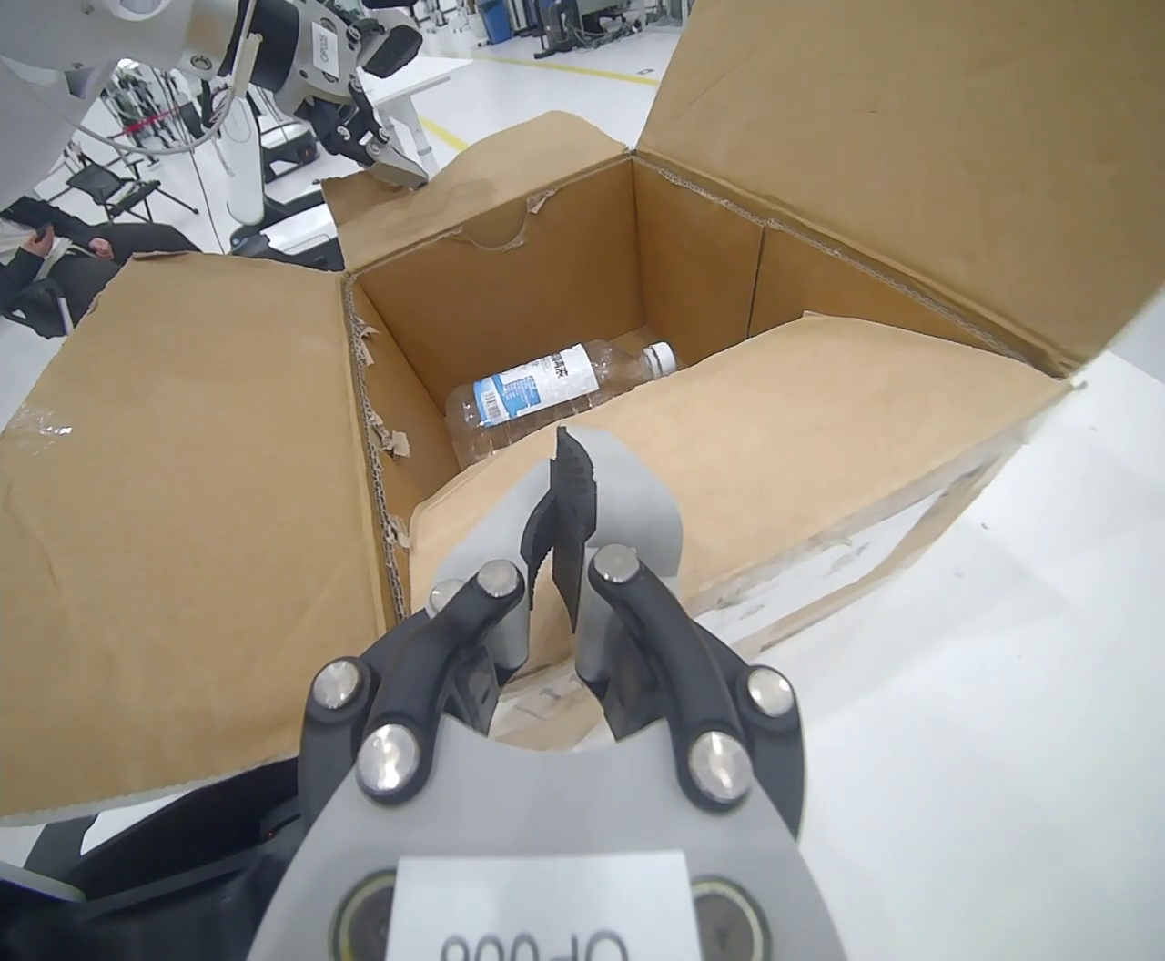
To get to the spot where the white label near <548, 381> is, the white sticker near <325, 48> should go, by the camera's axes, 150 mm right, 223 mm down and 56 mm forward.
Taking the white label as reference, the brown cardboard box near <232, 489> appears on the left side in the photo.
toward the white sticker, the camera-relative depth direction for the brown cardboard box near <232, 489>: farther
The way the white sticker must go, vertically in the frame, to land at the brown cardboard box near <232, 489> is down.
